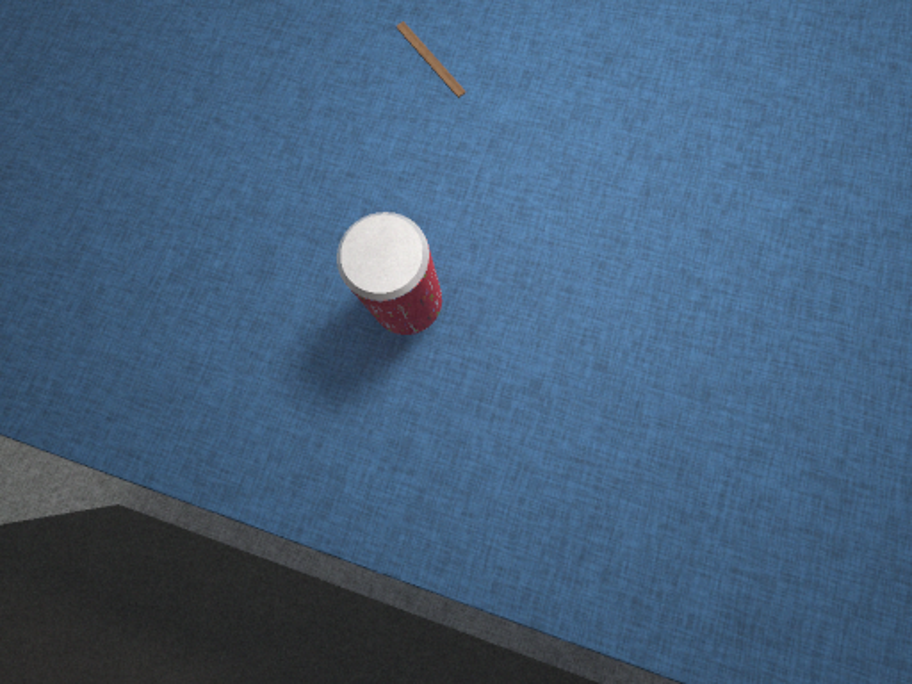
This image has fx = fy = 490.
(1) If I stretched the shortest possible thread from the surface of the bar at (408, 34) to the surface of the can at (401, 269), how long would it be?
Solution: 18.7cm
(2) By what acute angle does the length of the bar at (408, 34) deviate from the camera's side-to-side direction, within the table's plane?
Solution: 53 deg
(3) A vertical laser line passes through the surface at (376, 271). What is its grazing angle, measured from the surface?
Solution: 90 deg
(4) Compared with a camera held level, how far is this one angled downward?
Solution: 78 deg
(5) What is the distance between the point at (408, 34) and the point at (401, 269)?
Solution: 32.6cm
